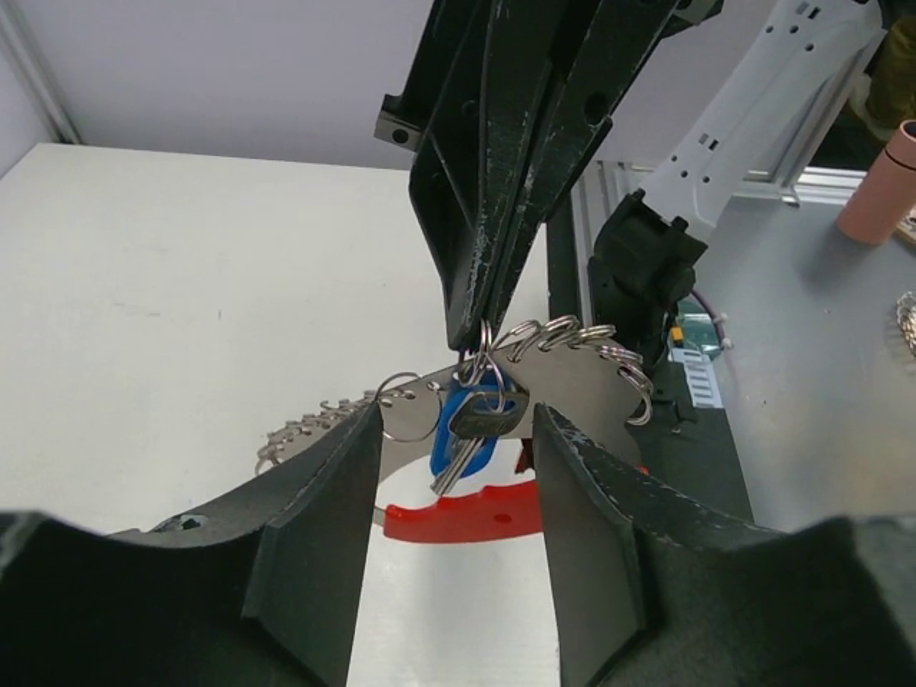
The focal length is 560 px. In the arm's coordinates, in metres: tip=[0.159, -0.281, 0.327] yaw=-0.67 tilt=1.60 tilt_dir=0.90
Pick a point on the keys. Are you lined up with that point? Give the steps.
Keys: pixel (480, 418)
Where the gripper would land if it went straight down: (437, 672)
Offset right in the image ≈ 0.008 m
Offset up in the image ≈ 0.015 m
Image right, in the arm's axes = (cos(yaw), sin(yaw)) = (cos(-0.67), sin(-0.67)) = (0.784, -0.621)
Image up, in the arm's axes = (-sin(yaw), cos(yaw)) = (0.621, 0.784)
Move = offset right × image right + offset up × image up = 0.008 × (0.784, -0.621) + 0.015 × (0.621, 0.784) = (0.016, 0.007) m
New position = tip + move = (0.159, -0.281) + (0.016, 0.007) = (0.175, -0.274) m
Length of the move = √(0.016² + 0.007²) = 0.017 m
Lined up (within 0.02 m)? 0.017 < 0.02, so yes
